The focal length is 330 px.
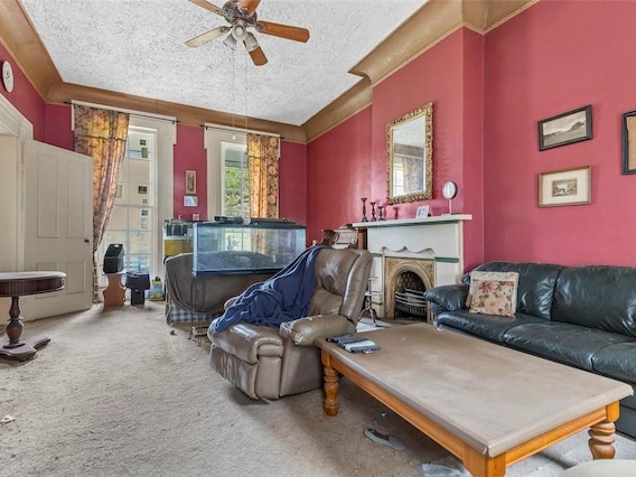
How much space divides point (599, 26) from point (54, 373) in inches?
196

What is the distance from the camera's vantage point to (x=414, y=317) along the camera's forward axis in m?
4.07

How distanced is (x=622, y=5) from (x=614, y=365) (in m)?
2.62

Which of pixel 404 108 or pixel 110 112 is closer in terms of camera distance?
pixel 404 108

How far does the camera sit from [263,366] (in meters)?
2.01

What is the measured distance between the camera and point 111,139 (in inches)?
209

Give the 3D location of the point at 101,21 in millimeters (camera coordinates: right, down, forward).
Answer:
(-2307, -2312, 3568)

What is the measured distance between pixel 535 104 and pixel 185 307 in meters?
4.12

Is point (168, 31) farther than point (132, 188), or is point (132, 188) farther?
point (132, 188)

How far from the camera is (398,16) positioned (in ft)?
11.3

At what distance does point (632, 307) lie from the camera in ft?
6.78

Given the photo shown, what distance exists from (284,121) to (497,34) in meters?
4.07

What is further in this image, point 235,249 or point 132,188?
point 132,188

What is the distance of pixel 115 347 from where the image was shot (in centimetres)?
309

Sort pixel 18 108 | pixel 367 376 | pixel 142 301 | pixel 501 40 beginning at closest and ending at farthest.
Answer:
pixel 367 376 < pixel 501 40 < pixel 18 108 < pixel 142 301

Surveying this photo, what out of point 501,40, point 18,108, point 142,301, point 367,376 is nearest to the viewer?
point 367,376

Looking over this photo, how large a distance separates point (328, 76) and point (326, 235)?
7.63 ft

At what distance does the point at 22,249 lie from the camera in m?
3.88

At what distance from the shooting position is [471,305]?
2.72 m

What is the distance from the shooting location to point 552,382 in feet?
4.26

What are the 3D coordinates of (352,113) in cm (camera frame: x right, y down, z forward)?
(58, -209, 551)

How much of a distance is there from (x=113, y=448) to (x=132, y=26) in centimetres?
403

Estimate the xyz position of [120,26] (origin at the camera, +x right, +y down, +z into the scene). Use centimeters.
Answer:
(-215, -231, 364)
